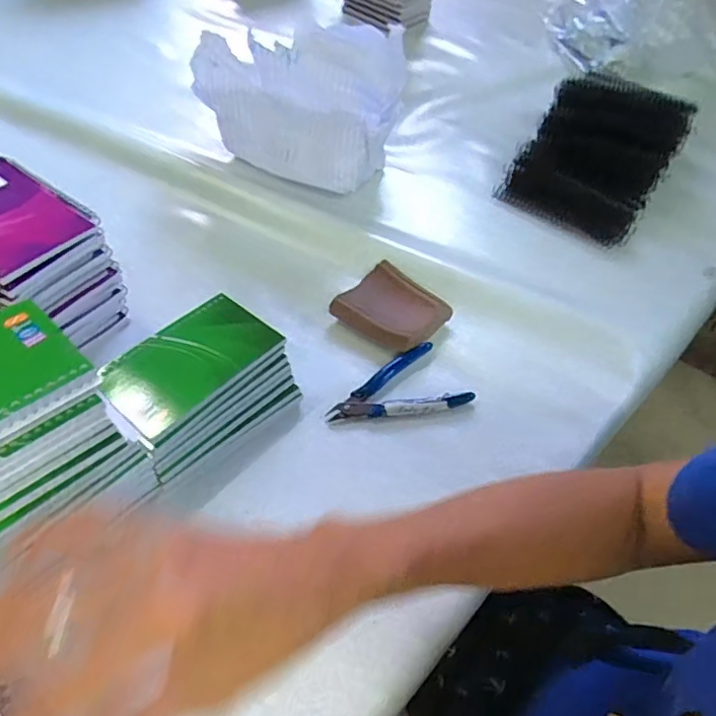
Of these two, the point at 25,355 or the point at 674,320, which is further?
the point at 674,320

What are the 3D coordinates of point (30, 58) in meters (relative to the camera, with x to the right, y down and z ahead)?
(-0.525, -0.481, 0.935)

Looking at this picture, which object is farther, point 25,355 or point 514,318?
point 514,318

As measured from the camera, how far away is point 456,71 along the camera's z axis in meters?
0.938

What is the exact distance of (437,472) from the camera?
452mm

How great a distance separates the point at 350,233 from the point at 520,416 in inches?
10.59

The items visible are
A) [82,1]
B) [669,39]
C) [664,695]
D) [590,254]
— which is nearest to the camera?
[664,695]

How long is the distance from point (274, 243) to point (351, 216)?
9.3cm

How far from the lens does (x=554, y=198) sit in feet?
2.235

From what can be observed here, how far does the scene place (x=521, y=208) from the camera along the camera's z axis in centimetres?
69.4

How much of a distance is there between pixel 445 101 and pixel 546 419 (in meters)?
0.578

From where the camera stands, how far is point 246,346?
0.465 m

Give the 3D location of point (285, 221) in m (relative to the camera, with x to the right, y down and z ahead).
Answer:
(-0.080, -0.151, 0.636)

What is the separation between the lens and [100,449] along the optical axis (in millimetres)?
342

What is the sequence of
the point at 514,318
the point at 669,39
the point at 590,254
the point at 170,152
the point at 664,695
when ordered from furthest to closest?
1. the point at 669,39
2. the point at 170,152
3. the point at 590,254
4. the point at 514,318
5. the point at 664,695

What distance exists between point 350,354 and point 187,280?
0.179m

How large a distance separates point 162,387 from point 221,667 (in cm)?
26.5

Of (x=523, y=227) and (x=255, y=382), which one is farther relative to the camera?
(x=523, y=227)

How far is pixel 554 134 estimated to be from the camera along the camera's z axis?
702 mm

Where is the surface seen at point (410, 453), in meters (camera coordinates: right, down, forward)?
(0.042, 0.078, 0.460)

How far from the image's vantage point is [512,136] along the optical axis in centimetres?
79.2

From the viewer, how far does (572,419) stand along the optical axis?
0.488m

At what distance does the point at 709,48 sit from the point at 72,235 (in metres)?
0.985
